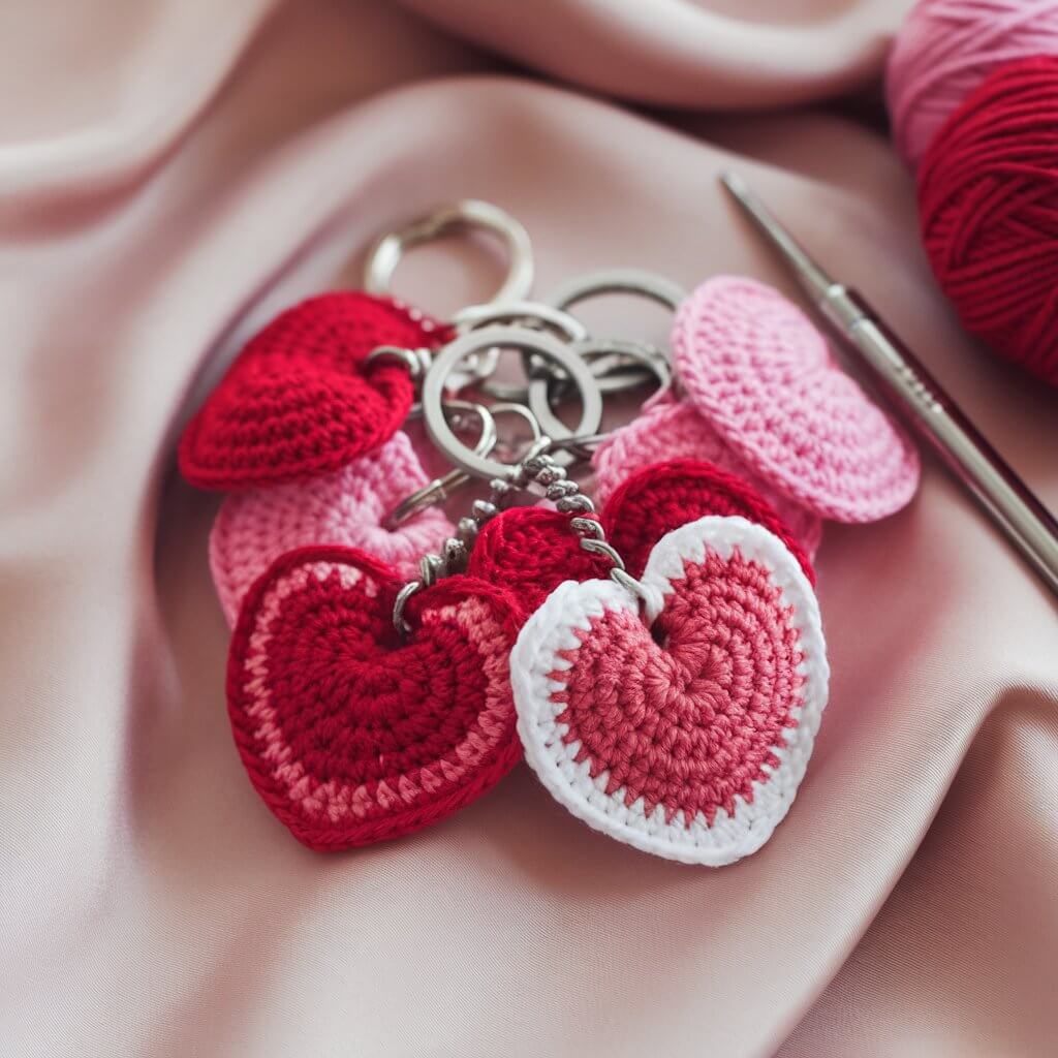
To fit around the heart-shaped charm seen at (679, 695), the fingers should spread 5.1 cm.
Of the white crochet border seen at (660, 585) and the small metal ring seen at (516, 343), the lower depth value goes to the white crochet border.
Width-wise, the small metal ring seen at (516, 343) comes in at 2.8 cm.
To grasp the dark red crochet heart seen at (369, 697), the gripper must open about 5.1 cm.
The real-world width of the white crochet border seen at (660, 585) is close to 5.4 cm.
